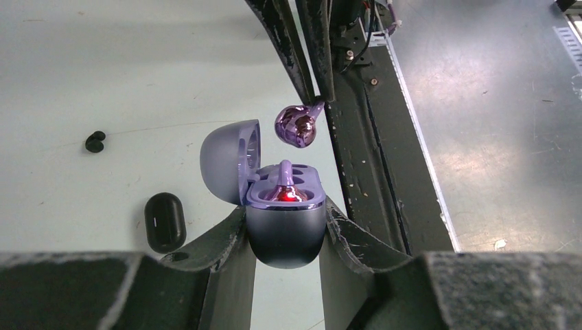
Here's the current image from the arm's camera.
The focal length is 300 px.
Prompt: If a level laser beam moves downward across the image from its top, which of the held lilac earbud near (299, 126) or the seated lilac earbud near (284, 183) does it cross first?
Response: The held lilac earbud.

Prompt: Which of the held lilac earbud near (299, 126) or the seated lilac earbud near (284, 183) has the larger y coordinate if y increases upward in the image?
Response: The held lilac earbud.

